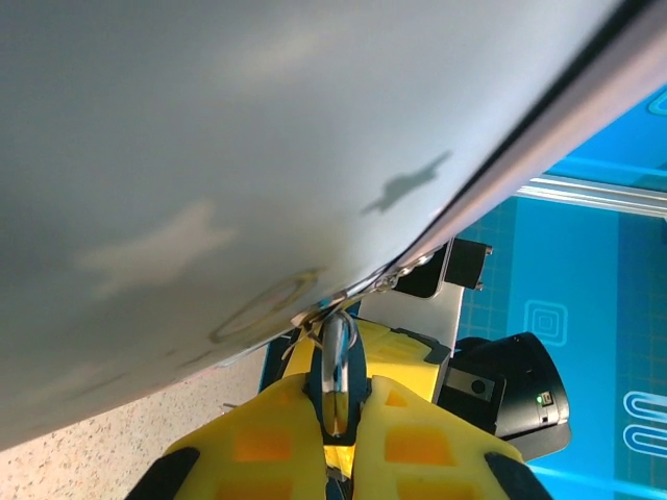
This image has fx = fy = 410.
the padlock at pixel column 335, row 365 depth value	82 mm
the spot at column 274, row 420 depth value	71 mm
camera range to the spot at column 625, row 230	755 mm
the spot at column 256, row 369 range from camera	611 mm
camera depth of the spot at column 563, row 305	728 mm
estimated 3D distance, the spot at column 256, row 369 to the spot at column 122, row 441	375 mm
